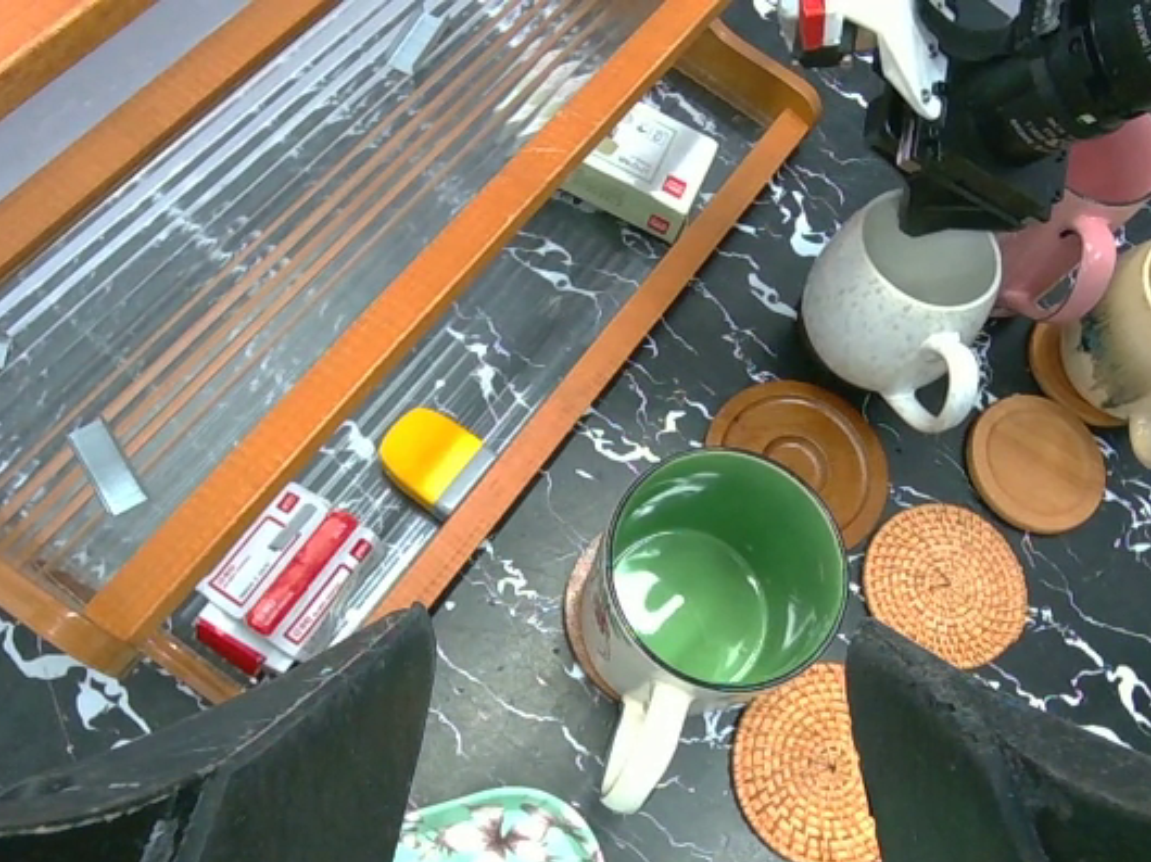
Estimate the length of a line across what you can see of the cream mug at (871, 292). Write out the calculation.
Actual size ≈ 9.3 cm
Opposite edges: (813, 265), (972, 340)
Size in the image = sqrt((972 - 813)^2 + (340 - 265)^2) = 176 px
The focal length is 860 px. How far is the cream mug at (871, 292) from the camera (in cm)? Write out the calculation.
Distance = focal length * actual size / size in the image = 860 * 9.3 / 176 = 45.4 cm
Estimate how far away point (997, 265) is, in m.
0.431
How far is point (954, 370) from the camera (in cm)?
42.2
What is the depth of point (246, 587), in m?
0.395
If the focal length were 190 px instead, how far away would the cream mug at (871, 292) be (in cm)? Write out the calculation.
Distance = focal length * actual size / size in the image = 190 * 9.3 / 176 = 10.0 cm
